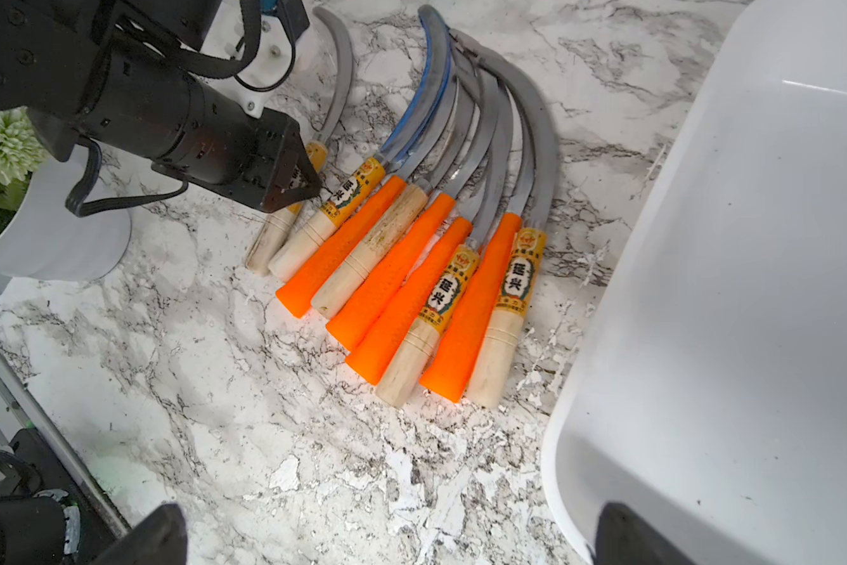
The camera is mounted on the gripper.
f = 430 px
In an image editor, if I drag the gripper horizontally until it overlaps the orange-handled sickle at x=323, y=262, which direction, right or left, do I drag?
left

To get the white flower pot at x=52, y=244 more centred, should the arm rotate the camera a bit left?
yes

